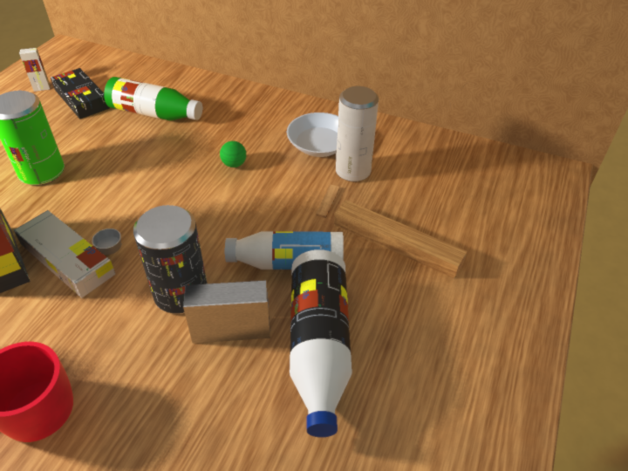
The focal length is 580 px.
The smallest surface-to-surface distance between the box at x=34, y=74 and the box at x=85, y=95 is 0.9 cm.
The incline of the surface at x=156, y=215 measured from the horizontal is 0°.
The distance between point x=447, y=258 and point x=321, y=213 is 18.6 cm.
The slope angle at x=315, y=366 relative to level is 28°.
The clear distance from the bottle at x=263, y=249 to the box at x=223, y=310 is 6.2 cm.
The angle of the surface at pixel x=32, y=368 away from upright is 5°.
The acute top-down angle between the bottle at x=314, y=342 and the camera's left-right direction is 89°.
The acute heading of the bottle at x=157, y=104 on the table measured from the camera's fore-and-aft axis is 72°.
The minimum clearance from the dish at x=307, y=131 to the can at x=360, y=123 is 0.7 cm.
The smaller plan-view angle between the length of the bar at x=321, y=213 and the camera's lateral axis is 71°.
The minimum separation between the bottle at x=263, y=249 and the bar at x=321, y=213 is 6.1 cm.
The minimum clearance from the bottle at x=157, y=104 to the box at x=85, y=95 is 0.6 cm.
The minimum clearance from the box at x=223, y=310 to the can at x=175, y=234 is 1.4 cm.
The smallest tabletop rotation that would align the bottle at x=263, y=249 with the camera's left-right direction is 0°.
